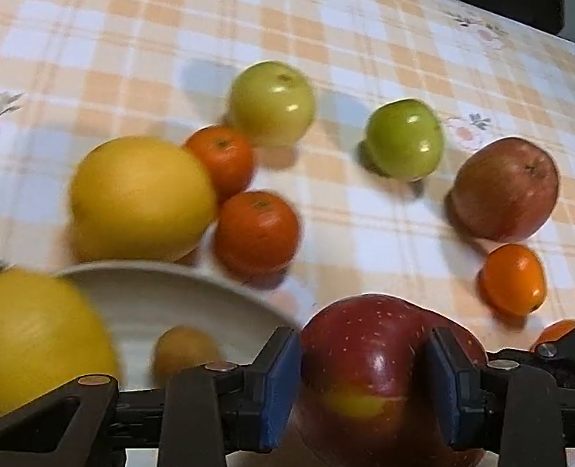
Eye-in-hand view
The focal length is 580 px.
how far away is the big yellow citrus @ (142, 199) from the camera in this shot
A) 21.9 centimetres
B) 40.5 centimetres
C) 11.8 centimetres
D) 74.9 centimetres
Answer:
A) 21.9 centimetres
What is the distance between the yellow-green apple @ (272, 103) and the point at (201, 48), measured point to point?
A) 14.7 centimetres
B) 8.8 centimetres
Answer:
B) 8.8 centimetres
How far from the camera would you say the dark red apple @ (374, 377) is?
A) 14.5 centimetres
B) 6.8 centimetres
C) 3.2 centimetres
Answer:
A) 14.5 centimetres
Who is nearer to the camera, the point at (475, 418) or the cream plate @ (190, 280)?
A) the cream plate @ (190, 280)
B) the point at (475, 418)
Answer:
B) the point at (475, 418)
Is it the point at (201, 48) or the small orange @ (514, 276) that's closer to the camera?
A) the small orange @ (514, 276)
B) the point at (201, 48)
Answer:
A) the small orange @ (514, 276)
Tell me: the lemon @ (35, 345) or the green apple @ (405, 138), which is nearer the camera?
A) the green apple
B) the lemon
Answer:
B) the lemon
